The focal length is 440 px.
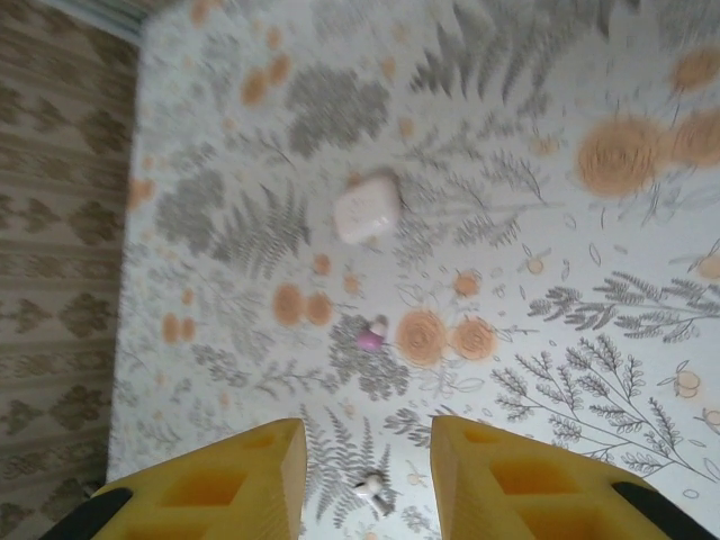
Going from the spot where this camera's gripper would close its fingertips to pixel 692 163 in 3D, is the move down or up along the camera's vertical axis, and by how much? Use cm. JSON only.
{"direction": "up", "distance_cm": 9.2}

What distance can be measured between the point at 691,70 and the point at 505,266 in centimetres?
14.5

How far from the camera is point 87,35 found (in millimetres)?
655

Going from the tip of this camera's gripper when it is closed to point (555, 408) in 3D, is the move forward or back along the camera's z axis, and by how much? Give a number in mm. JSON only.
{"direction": "forward", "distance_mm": 173}

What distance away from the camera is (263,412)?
1.414 ft

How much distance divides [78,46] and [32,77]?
0.085m

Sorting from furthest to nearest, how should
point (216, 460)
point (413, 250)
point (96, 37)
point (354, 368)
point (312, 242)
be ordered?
1. point (96, 37)
2. point (312, 242)
3. point (354, 368)
4. point (413, 250)
5. point (216, 460)

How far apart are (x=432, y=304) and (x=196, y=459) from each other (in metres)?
0.263

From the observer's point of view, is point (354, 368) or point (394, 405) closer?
point (394, 405)

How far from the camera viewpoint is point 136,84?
714 mm

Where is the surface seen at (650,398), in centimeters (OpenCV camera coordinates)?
(15.7, 7.0, 23.6)

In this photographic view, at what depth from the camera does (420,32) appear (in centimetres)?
34.4

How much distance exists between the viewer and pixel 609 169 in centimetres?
25.6

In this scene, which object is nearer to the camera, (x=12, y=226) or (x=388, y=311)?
(x=388, y=311)

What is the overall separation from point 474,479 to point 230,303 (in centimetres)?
44.0

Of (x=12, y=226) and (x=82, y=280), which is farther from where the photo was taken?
(x=82, y=280)

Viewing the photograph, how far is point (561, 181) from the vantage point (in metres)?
0.272

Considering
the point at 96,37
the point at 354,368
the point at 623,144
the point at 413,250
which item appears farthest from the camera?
the point at 96,37

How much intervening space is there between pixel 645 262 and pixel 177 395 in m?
0.503

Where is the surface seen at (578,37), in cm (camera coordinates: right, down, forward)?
(13.4, -14.4, 27.0)

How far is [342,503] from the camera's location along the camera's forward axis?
362 mm

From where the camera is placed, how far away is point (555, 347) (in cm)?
26.9

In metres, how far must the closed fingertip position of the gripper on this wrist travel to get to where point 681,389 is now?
0.216

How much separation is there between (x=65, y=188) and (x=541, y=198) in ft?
2.185

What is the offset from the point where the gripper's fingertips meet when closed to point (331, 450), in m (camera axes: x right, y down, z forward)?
(-0.028, 0.119, 0.281)

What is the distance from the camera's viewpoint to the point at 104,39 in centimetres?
67.3

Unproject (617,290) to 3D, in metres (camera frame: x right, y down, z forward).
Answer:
(0.145, 0.012, 0.250)
